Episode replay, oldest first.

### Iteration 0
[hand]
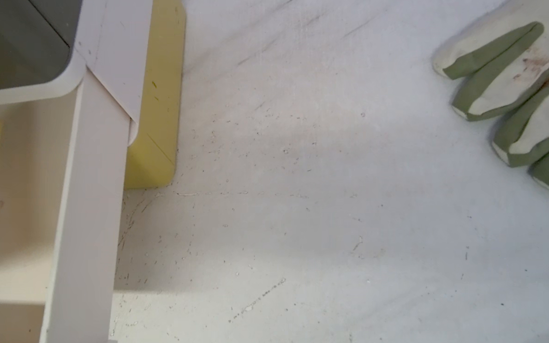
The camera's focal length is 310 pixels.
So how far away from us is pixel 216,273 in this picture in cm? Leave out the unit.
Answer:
24.9
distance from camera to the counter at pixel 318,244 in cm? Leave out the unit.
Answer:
25.4
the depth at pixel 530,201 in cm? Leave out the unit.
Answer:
25.9

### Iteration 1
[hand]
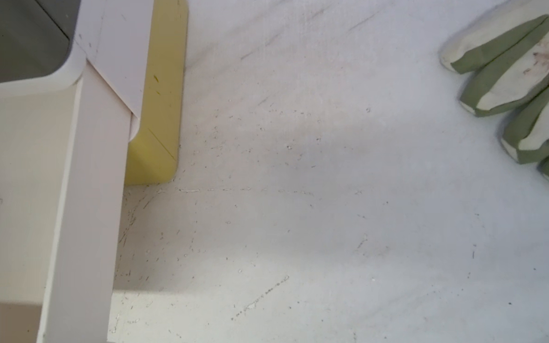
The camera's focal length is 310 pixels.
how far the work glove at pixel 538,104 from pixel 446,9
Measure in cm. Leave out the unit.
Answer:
11.2
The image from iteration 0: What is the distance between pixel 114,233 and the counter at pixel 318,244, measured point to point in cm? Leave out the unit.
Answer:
15.4
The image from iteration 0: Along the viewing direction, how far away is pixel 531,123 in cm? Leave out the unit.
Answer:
26.3
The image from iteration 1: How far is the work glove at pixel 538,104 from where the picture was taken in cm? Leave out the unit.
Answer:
26.5
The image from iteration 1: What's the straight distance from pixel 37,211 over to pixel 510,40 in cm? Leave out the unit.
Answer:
38.2
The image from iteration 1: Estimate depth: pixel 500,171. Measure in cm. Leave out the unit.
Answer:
26.4
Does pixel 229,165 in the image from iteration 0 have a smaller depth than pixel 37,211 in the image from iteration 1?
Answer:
No
